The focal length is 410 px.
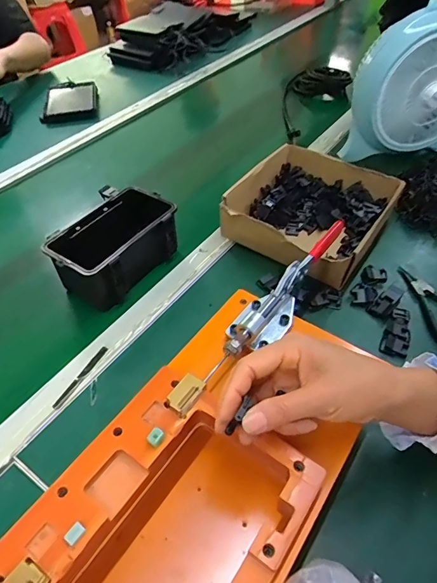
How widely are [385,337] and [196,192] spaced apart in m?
2.047

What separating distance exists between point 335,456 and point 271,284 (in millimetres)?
276

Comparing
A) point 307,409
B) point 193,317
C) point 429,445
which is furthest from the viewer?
point 193,317

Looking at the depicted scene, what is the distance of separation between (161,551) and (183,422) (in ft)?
0.385

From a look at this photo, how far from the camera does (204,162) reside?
2267 mm

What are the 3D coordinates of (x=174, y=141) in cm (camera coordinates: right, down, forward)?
(-22.2, -76.3, 210.8)

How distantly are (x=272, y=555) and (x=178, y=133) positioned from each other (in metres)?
2.046

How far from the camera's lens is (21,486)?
413 millimetres

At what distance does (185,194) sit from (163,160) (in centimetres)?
28.3

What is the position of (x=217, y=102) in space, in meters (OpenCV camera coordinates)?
(-0.004, -0.856, 1.872)

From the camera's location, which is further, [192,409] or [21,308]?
[21,308]

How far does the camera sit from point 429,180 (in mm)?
650

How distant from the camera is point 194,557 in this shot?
349mm

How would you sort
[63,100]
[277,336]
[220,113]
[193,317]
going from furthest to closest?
[220,113], [63,100], [193,317], [277,336]

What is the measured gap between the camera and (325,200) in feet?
2.217

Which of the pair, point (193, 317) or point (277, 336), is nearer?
point (277, 336)

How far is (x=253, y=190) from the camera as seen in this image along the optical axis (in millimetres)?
656

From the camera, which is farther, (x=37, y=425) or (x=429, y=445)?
(x=37, y=425)

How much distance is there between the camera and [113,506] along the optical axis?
0.300 m

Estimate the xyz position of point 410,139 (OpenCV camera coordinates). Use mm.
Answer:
(373, -295, 803)

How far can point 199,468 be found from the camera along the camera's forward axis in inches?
15.26

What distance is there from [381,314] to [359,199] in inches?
8.68

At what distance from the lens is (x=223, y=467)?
0.389 meters
